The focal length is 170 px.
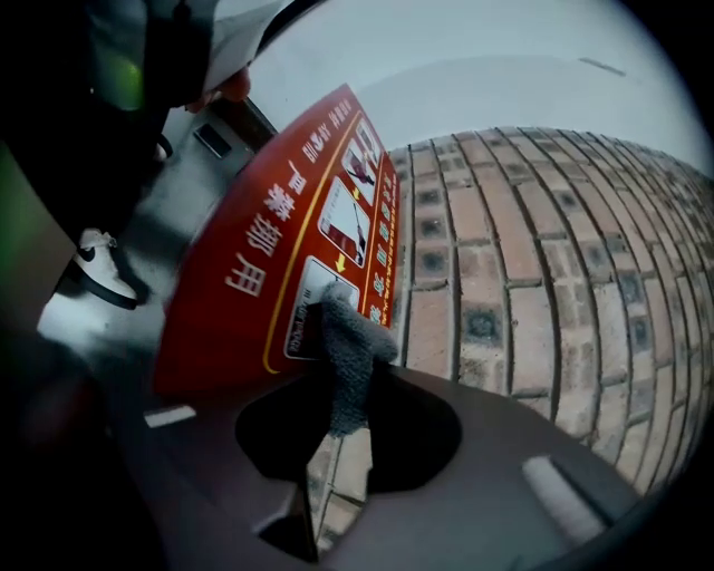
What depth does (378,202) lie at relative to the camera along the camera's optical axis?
20.0cm

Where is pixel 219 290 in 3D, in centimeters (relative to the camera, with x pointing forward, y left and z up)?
(5.6, 5.5, -0.4)

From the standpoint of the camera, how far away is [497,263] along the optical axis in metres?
0.17

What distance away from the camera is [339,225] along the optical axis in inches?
5.07

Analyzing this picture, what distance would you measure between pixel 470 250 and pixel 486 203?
95mm

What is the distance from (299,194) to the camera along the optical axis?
9.5 centimetres

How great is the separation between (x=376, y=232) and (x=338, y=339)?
0.13 meters

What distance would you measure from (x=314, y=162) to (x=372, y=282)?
117mm

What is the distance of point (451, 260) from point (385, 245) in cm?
9.5

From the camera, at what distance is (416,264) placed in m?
0.23

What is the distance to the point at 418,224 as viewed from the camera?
25.7 centimetres

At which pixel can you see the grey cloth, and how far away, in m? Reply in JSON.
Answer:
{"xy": [348, 358], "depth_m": 0.086}

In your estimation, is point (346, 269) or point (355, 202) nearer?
point (346, 269)

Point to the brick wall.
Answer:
(537, 279)

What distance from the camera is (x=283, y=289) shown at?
0.08 meters

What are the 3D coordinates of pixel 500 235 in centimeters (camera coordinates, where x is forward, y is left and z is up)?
(18.3, -19.7, 6.2)

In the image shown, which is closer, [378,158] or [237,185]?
[237,185]

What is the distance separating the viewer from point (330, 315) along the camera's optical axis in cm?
9.9

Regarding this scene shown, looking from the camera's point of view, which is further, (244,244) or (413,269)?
(413,269)
